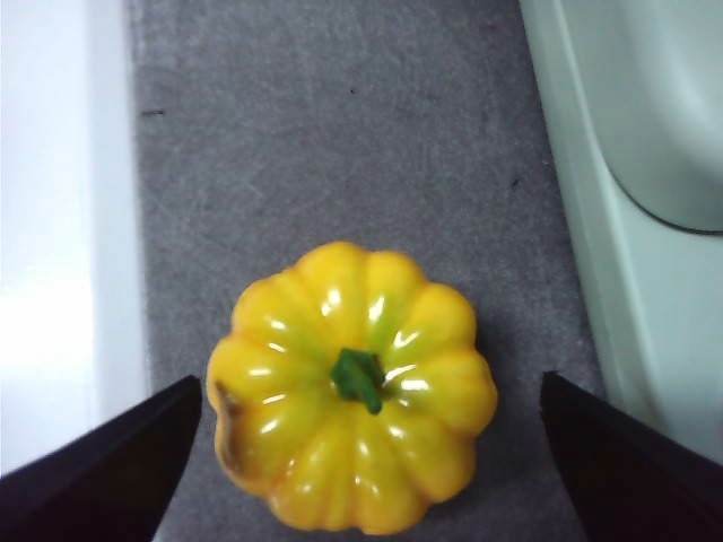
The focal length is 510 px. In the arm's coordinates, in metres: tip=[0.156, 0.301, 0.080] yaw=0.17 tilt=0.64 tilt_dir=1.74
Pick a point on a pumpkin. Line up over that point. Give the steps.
Pumpkin: at (353, 446)
Spot straight below the gripper: (374, 391)
Offset right in the image ≈ -0.005 m
Offset up in the image ≈ -0.012 m
Image right, in the arm's axes = (cos(yaw), sin(yaw)) = (cos(0.17), sin(0.17)) = (0.986, 0.169)
Image up, in the arm's axes = (-sin(yaw), cos(yaw)) = (-0.169, 0.986)
Move = offset right × image right + offset up × image up = -0.005 × (0.986, 0.169) + (-0.012) × (-0.169, 0.986) = (-0.003, -0.013) m
Target = tip + move = (0.156, 0.301) + (-0.003, -0.013) = (0.153, 0.288) m
Length of the move = √((-0.003)² + (-0.013)²) = 0.013 m
Already lined up (within 0.02 m)? 0.013 < 0.02, so yes
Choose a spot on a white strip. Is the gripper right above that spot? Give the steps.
White strip: at (57, 283)
Spot straight below the gripper: (374, 391)
Offset right in the image ≈ -0.114 m
Offset up in the image ≈ 0.039 m
Image right, in the arm's axes = (cos(yaw), sin(yaw)) = (cos(0.17), sin(0.17)) = (0.986, 0.169)
Image up, in the arm's axes = (-sin(yaw), cos(yaw)) = (-0.169, 0.986)
Move = offset right × image right + offset up × image up = -0.114 × (0.986, 0.169) + 0.039 × (-0.169, 0.986) = (-0.119, 0.019) m
Target = tip + move = (0.156, 0.301) + (-0.119, 0.019) = (0.037, 0.320) m
Length of the move = √((-0.119)² + 0.019²) = 0.121 m
Lined up (within 0.02 m)? 0.121 ≥ 0.02, so no
